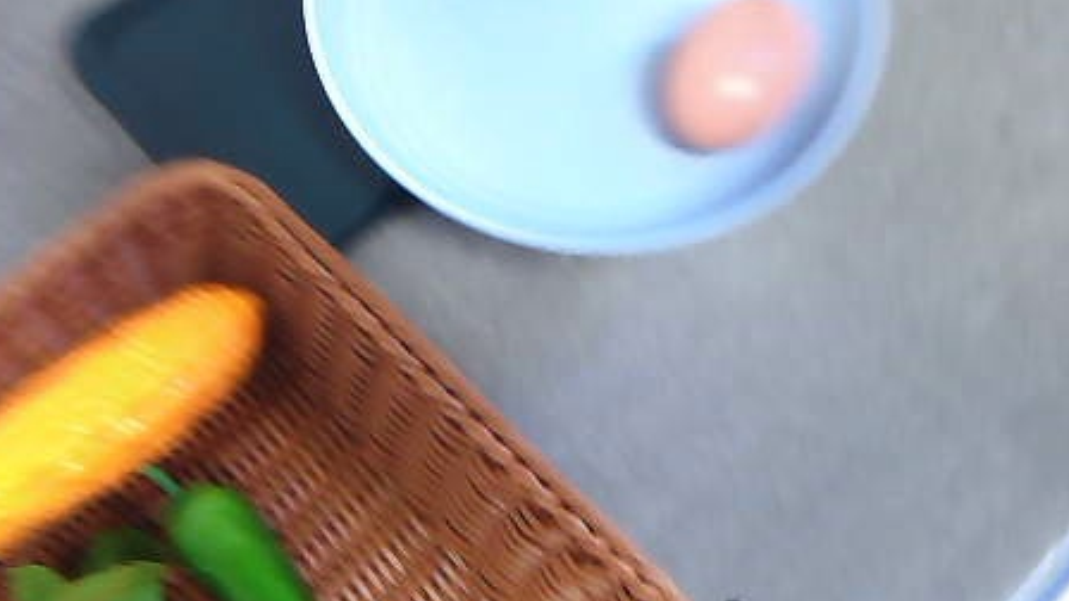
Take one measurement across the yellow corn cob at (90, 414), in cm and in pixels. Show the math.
Physical span ≈ 4.6 cm
Endpoints: (58, 362), (127, 473)
Apparent span = √((127 - 58)² + (473 - 362)²) = 131 px
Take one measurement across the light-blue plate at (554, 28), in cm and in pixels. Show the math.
Physical span ≈ 22.7 cm
Endpoints: (306, 28), (886, 28)
Apparent span = 886 - 306 = 580 px
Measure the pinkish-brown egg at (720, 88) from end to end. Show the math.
Physical span ≈ 6.8 cm
Endpoints: (673, 136), (798, 11)
Apparent span = √((798 - 673)² + (136 - 11)²) = 177 px
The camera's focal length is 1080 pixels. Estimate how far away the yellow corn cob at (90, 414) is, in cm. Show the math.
Depth = focal length × physical span / apparent span = 1080 × 4.6 / 131 = 37.9 cm
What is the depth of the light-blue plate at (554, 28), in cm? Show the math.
Depth = focal length × physical span / apparent span = 1080 × 22.7 / 580 = 42.3 cm
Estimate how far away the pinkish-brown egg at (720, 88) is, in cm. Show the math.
Depth = focal length × physical span / apparent span = 1080 × 6.8 / 177 = 41.5 cm
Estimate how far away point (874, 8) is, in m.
0.427
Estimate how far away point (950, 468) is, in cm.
43.4
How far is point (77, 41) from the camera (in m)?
0.497
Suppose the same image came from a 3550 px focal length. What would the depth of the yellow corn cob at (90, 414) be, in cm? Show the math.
Depth = focal length × physical span / apparent span = 3550 × 4.6 / 131 = 124.7 cm
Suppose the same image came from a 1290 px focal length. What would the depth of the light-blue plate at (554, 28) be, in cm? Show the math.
Depth = focal length × physical span / apparent span = 1290 × 22.7 / 580 = 50.5 cm
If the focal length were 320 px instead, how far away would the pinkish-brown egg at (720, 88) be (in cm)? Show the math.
Depth = focal length × physical span / apparent span = 320 × 6.8 / 177 = 12.3 cm
